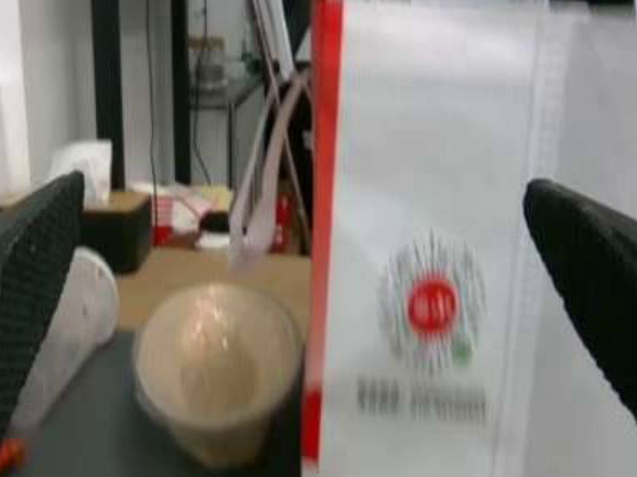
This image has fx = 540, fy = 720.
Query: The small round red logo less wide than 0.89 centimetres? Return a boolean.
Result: False
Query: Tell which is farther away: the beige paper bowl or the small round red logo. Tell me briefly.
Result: Farther: the beige paper bowl
